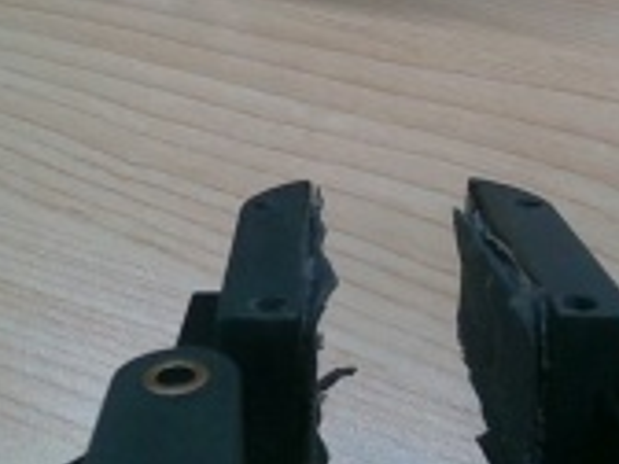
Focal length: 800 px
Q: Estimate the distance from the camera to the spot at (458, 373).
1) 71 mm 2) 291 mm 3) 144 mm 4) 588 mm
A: 3) 144 mm
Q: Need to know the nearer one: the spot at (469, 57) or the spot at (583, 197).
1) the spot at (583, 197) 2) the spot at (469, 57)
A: 1) the spot at (583, 197)
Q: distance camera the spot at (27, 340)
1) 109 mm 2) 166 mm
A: 2) 166 mm
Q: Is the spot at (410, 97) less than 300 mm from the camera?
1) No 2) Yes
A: 2) Yes
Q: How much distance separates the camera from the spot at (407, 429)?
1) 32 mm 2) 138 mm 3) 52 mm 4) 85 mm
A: 2) 138 mm
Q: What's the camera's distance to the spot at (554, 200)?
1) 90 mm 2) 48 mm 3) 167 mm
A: 3) 167 mm
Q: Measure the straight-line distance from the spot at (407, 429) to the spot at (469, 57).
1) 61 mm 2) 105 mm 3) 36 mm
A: 2) 105 mm
